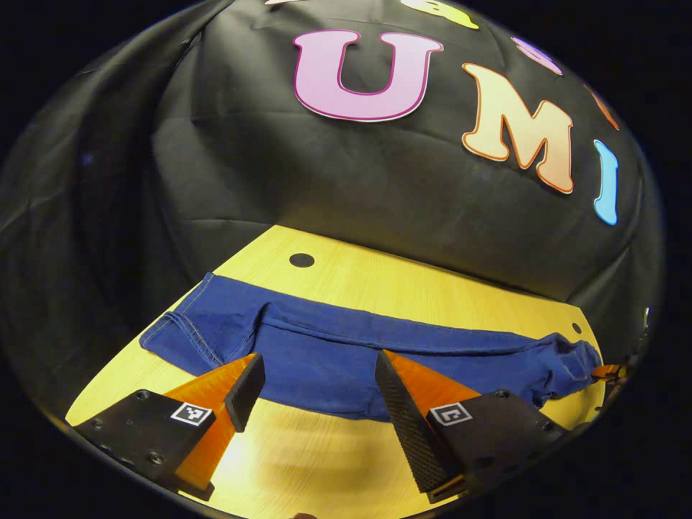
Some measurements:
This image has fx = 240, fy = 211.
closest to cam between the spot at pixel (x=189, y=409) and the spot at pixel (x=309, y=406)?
the spot at pixel (x=189, y=409)

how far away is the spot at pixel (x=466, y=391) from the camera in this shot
3.3 inches

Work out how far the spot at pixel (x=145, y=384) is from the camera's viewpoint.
6.2 inches

